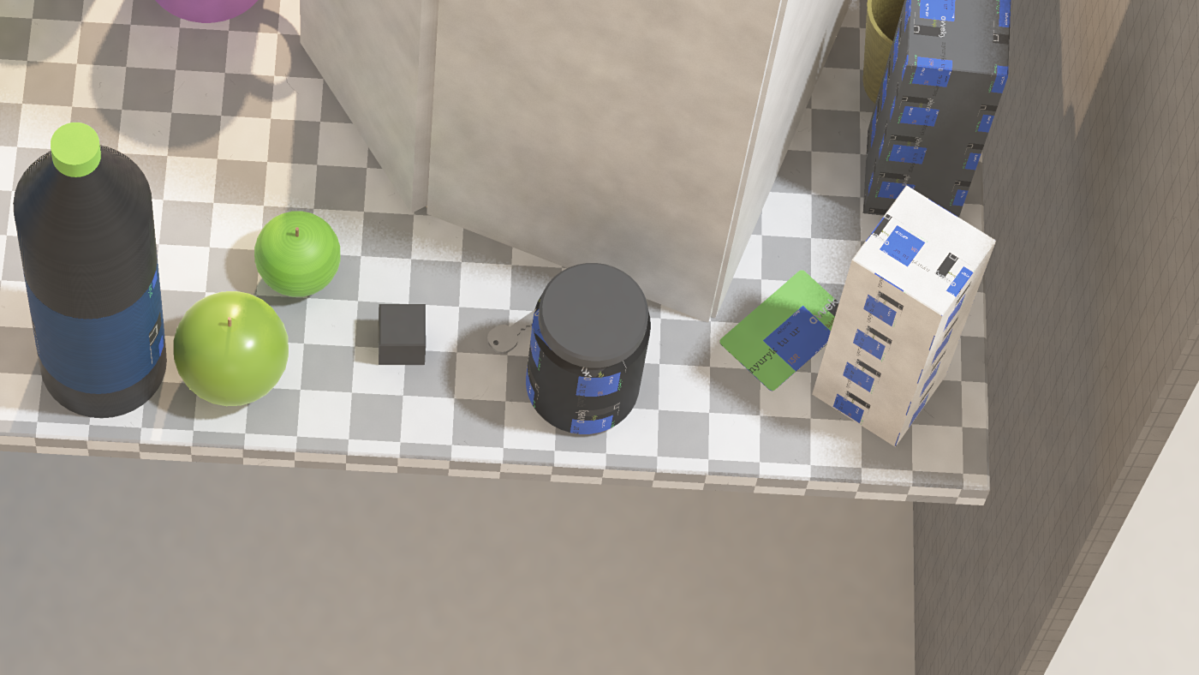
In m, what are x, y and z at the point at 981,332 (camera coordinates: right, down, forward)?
(0.273, -0.003, 2.490)

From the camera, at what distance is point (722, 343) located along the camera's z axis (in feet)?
8.107

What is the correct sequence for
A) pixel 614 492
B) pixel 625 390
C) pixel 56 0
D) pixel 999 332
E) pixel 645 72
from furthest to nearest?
pixel 614 492 → pixel 999 332 → pixel 56 0 → pixel 625 390 → pixel 645 72

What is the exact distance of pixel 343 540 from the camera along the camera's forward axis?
329.9 cm

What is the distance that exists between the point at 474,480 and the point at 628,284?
1007 millimetres

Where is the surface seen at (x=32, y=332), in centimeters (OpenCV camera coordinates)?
(-39.6, -0.3, 243.8)

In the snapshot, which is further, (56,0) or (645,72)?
(56,0)

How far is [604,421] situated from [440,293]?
0.519 feet

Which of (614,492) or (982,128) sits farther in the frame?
(614,492)

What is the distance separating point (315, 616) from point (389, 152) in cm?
88.9

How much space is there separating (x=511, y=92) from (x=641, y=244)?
0.172m

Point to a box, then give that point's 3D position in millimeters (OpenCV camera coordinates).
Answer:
[902,314], at (199, -15, 2290)

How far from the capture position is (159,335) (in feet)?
7.774

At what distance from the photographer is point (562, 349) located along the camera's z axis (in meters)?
2.330

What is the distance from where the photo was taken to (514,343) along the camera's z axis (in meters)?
2.457

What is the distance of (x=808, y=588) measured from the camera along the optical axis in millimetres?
3311

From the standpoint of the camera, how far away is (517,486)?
10.943ft

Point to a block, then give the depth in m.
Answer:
[402,334], 2.421 m

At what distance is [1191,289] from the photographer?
219.2 cm
